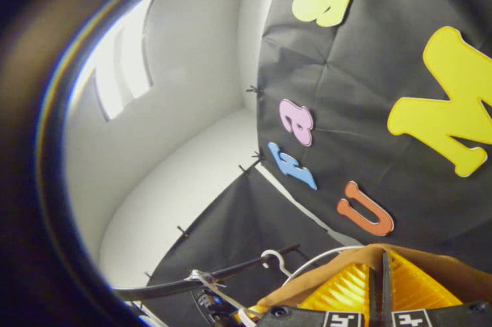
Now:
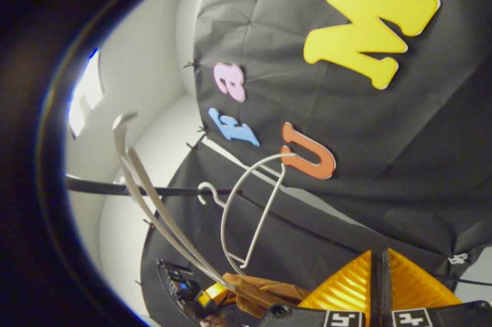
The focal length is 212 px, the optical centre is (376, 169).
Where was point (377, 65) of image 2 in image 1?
[465, 153]
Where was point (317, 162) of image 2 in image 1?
[374, 221]
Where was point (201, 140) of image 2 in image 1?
[254, 165]
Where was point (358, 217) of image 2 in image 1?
hidden
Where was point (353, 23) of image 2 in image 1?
[451, 100]
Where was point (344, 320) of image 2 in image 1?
on the gripper
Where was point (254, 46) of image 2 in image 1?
[329, 94]
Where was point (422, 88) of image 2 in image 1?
out of view
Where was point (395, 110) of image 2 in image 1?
[469, 198]
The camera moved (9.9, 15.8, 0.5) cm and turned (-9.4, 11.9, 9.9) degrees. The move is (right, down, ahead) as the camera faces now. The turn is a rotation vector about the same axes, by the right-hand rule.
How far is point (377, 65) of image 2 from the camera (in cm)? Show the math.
Same point in image 1: (465, 153)
Lens distortion: too large to triangulate
Estimated depth ≈ 50.6 cm
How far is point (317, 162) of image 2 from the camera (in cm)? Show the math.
Same point in image 1: (374, 221)
Lens distortion: too large to triangulate
Estimated depth ≈ 88.4 cm
